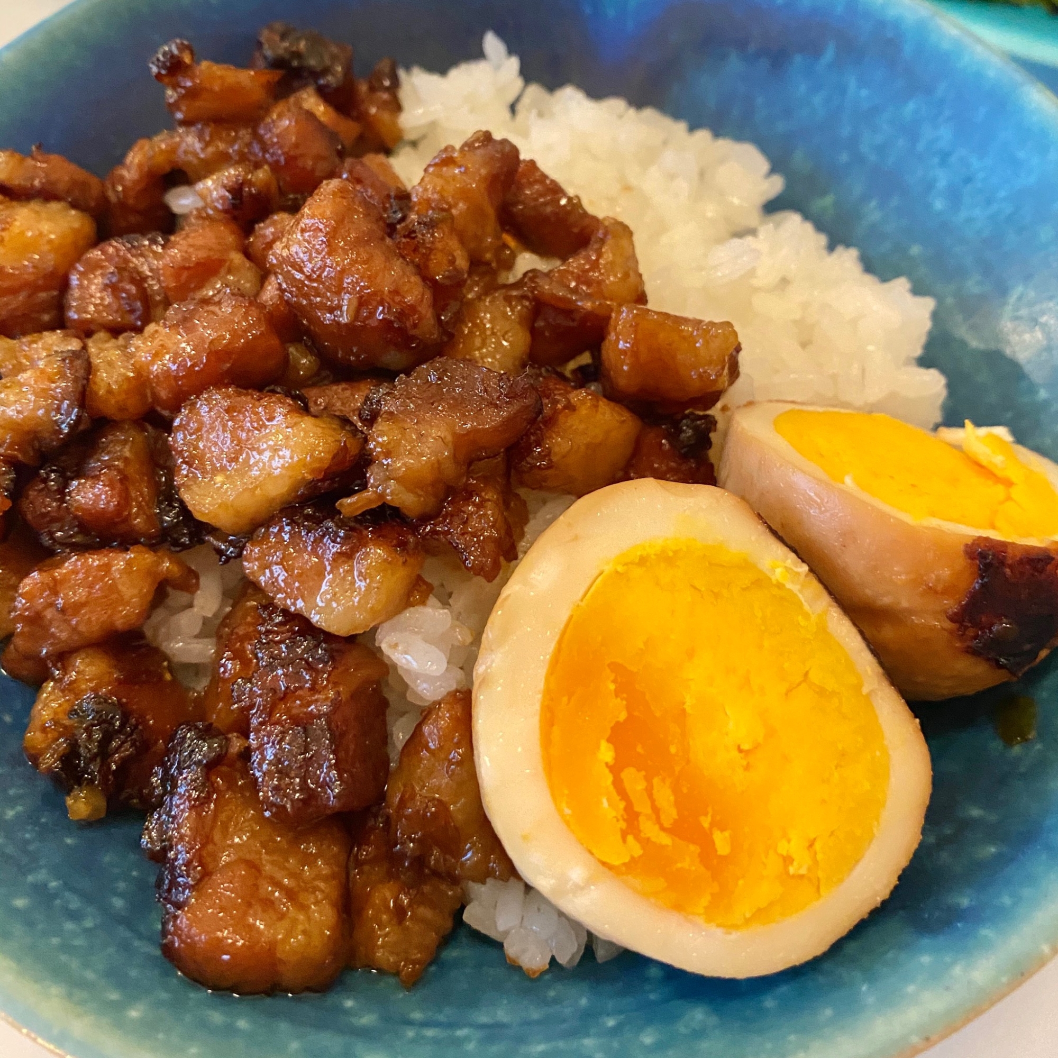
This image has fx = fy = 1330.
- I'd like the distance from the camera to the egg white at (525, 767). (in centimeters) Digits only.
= 13.2
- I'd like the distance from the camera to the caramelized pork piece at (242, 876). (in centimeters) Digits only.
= 13.2
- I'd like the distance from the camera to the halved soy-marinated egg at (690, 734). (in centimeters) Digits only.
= 13.4
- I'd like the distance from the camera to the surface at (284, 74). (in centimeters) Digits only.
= 18.1
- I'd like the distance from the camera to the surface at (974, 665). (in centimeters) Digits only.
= 14.2
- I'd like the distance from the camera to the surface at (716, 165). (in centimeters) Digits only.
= 19.8
